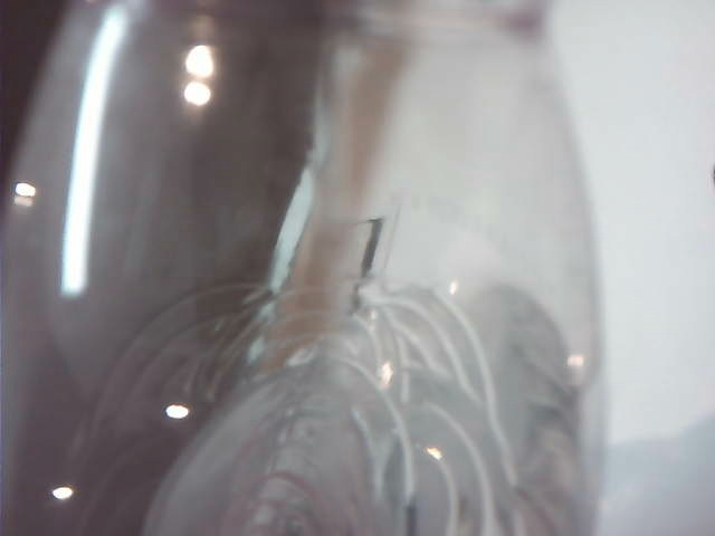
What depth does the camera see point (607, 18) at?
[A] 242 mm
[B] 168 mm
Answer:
[A] 242 mm
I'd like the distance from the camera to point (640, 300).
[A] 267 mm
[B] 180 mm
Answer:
[B] 180 mm
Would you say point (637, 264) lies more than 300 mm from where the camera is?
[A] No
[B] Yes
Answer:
[A] No
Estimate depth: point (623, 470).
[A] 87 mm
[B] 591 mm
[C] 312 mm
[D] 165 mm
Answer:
[D] 165 mm
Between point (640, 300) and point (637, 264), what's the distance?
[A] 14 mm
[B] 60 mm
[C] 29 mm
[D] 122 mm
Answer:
[A] 14 mm
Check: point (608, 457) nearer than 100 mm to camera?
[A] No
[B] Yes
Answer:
[A] No
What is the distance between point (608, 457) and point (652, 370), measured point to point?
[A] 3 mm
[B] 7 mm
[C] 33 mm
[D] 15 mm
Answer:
[C] 33 mm
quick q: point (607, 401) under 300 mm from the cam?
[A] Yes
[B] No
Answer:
[A] Yes
